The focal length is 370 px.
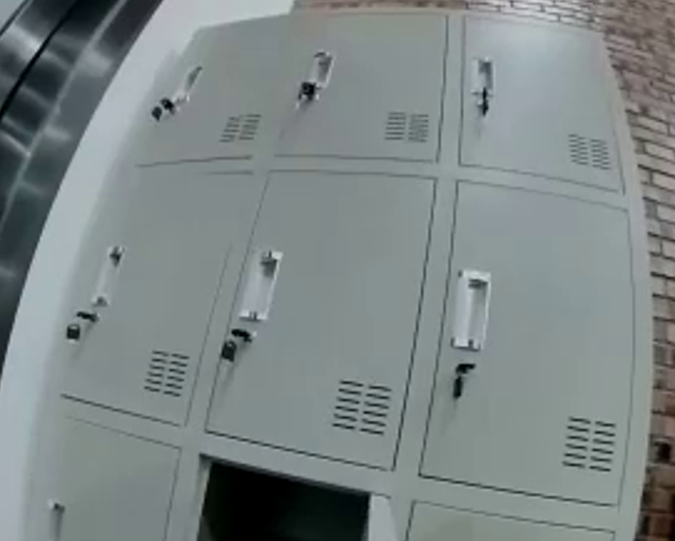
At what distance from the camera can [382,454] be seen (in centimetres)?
40.3

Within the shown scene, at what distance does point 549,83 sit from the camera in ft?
2.073

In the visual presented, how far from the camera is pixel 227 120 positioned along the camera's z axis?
2.281 ft

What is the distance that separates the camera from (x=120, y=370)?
51.0cm

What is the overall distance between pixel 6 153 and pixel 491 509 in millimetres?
846

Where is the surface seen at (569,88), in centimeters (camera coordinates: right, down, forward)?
(39.9, -34.2, 62.3)

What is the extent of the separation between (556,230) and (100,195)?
769mm

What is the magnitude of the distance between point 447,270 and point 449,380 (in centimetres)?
14.6

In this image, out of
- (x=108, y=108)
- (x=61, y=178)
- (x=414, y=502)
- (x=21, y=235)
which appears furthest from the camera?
(x=108, y=108)

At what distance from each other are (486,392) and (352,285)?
0.220 metres

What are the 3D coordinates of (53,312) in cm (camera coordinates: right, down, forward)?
(-48.7, 4.4, 55.8)

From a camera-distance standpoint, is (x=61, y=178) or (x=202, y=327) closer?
(x=202, y=327)

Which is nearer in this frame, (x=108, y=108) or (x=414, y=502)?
(x=414, y=502)

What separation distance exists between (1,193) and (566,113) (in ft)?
2.910

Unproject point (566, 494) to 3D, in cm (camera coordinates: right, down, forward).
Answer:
(27.8, 24.4, 34.9)

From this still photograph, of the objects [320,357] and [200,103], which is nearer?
[320,357]

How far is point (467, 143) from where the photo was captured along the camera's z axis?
0.588 m

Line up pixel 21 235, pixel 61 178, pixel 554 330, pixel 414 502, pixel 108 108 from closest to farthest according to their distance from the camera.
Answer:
pixel 414 502 → pixel 554 330 → pixel 21 235 → pixel 61 178 → pixel 108 108

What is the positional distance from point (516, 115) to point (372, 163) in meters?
0.254

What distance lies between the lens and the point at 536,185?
53.8 cm

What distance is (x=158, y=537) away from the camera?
1.277ft

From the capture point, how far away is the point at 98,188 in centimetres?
66.7

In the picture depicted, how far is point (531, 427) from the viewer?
1.286 ft
